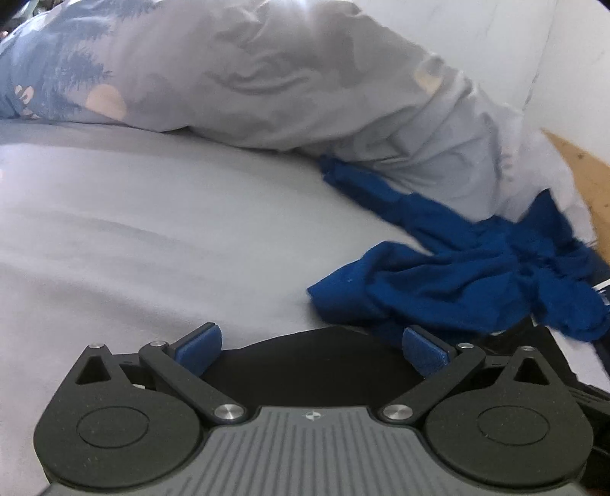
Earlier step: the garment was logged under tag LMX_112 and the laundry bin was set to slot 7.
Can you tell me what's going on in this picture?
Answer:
A dark gripper with two fingers faces a bed with a pale sheet, where a crumpled blue cloth item and some black fabric lie in front of a bunched-up grey duvet.
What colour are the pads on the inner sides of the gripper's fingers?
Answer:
The pads are blue.
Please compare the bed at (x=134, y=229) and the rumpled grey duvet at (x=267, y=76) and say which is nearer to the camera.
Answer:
The bed
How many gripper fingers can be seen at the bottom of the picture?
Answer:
Two fingers.
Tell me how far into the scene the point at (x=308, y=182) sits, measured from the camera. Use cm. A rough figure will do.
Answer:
About 39 cm
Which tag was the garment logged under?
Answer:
LMX_112
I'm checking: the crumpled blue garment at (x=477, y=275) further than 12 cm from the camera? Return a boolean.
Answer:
True
